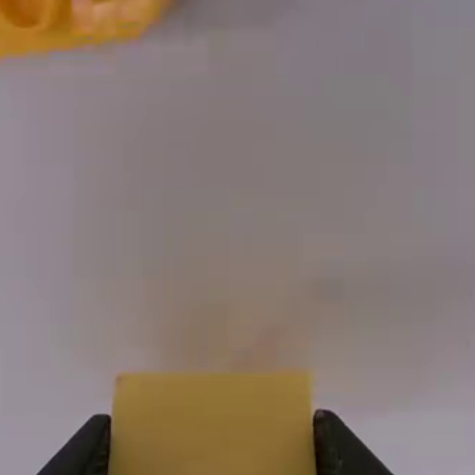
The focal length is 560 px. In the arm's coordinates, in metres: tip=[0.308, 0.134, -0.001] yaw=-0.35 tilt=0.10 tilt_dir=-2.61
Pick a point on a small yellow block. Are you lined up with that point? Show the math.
Small yellow block: at (211, 462)
Spot straight below the gripper: (213, 444)
Gap right in the picture ≈ 0.001 m
Gap up in the picture ≈ 0.004 m
Picture right, in the arm's axes = (cos(yaw), sin(yaw)) = (cos(-0.35), sin(-0.35)) = (0.939, -0.343)
Picture up, in the arm's axes = (-sin(yaw), cos(yaw)) = (0.343, 0.939)
Move = gap right × picture right + gap up × picture up = 0.001 × (0.939, -0.343) + 0.004 × (0.343, 0.939) = (0.002, 0.003) m
New position = tip + move = (0.308, 0.134) + (0.002, 0.003) = (0.310, 0.137) m
Length of the move = √(0.002² + 0.003²) = 0.004 m
Lined up (within 0.02 m)? 0.004 < 0.02, so yes
